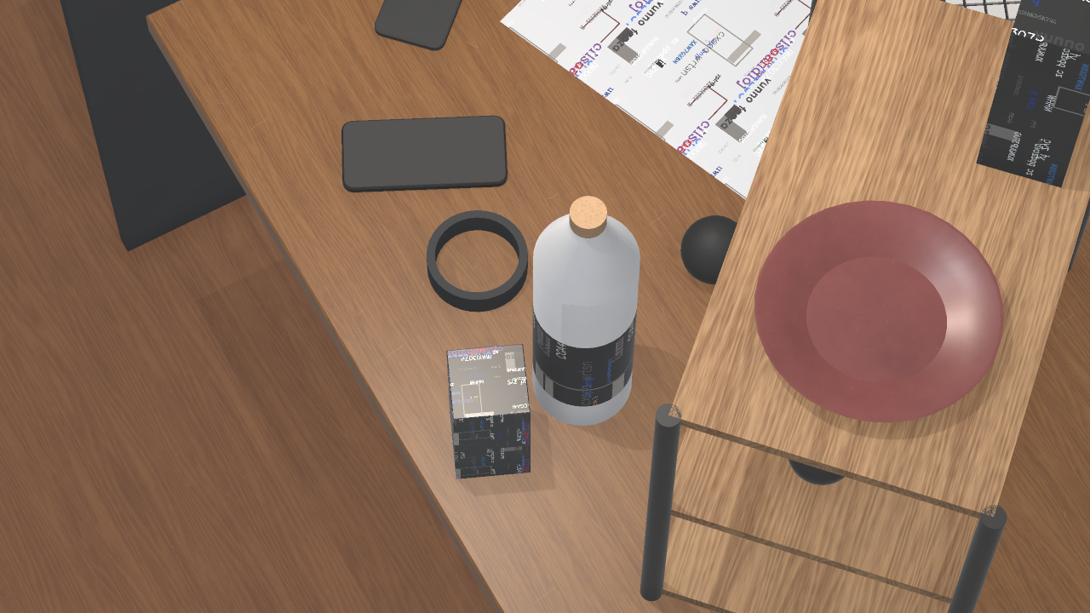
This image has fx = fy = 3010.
Distance (the phone located at column 424, row 153, the bottle located at column 584, row 314) = 0.37 m
farthest of the phone located at column 424, row 153 and the surface at column 149, row 608 = the surface at column 149, row 608
spatial distance the surface at column 464, row 386 to the surface at column 796, row 41 = 0.53 m
d(the surface at column 775, row 412, the surface at column 396, row 132) = 0.65 m
the surface at column 796, row 41-the surface at column 775, row 412 closer to camera = the surface at column 775, row 412
